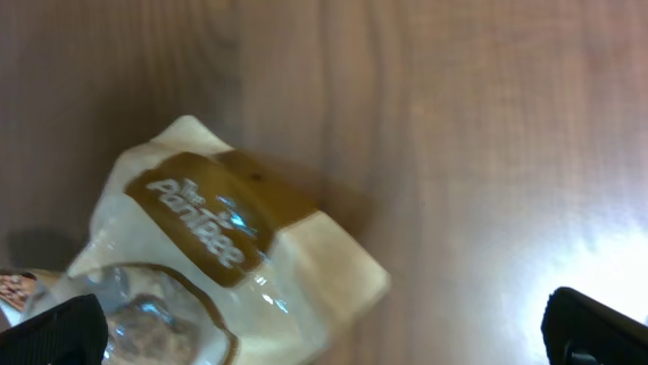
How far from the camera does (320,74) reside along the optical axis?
20.6 centimetres

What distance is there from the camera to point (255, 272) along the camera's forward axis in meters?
0.155

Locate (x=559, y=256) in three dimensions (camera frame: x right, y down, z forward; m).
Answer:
(0.116, 0.037, 0.178)

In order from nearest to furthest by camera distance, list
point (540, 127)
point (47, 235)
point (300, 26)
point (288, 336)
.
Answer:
point (288, 336)
point (540, 127)
point (300, 26)
point (47, 235)

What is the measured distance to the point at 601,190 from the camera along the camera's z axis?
0.176 metres

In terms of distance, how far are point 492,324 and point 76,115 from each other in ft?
0.901

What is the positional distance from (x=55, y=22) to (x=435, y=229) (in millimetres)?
273

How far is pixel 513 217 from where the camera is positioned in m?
0.183

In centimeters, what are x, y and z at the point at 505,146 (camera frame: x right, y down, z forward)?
(9.2, -1.8, 18.5)

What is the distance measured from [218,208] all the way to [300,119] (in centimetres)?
7.3

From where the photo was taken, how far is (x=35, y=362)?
0.235 feet

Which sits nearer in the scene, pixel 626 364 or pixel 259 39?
pixel 626 364

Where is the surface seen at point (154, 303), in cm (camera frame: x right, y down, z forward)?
(-7.6, 5.4, 16.4)

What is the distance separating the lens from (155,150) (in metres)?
0.187

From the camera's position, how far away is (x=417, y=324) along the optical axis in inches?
7.50

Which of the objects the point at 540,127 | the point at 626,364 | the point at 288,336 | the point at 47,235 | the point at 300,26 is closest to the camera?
the point at 626,364

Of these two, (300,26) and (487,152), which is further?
(300,26)

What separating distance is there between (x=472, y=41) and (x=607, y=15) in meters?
0.064

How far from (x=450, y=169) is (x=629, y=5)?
11.6 centimetres

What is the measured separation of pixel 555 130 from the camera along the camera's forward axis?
18.1 cm

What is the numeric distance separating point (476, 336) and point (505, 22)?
6.34 inches

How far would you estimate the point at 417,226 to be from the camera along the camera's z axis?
0.193 metres

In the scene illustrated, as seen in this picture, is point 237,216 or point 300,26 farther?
point 300,26
